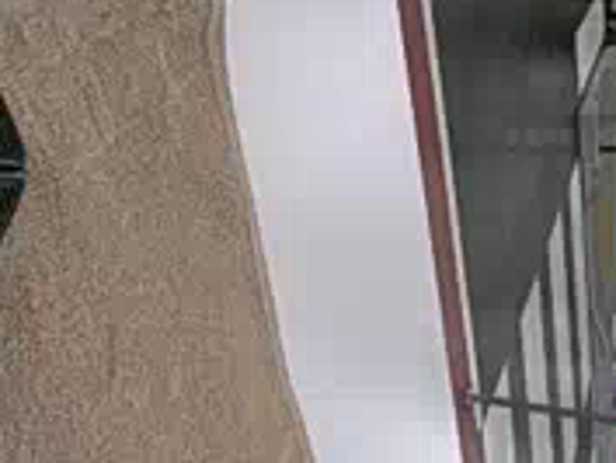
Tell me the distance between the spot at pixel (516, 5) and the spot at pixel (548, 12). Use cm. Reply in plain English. Measured in 3D, the distance from the spot at pixel (516, 5) to the spot at pixel (548, 12) is 74.1 centimetres.
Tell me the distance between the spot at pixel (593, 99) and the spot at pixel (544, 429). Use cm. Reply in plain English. Measured in 3D, the distance from the spot at pixel (593, 99) to the spot at pixel (544, 429) is 282.7 centimetres.
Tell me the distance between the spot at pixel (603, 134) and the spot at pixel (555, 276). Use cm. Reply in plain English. Measured in 3D, the distance from the spot at pixel (603, 134) to the spot at pixel (555, 276) is 226.2 centimetres.
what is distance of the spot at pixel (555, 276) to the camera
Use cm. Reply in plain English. The camera is separated from the spot at pixel (555, 276) by 495.4 centimetres.
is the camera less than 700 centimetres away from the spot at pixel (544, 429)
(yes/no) Yes
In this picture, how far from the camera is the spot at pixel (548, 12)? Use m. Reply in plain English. The camera sees the spot at pixel (548, 12) at a depth of 4.598 metres.
